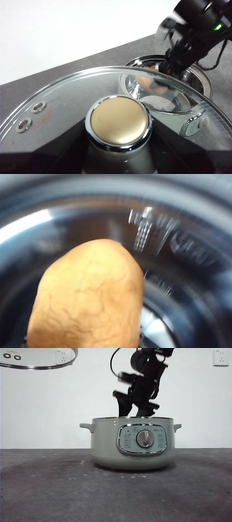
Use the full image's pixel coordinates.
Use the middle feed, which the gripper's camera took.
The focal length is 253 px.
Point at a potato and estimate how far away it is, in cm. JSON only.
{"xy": [86, 329], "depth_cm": 9.4}
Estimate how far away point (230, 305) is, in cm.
15.5
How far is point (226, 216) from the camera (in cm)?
12.4
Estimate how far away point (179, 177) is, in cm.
13.4
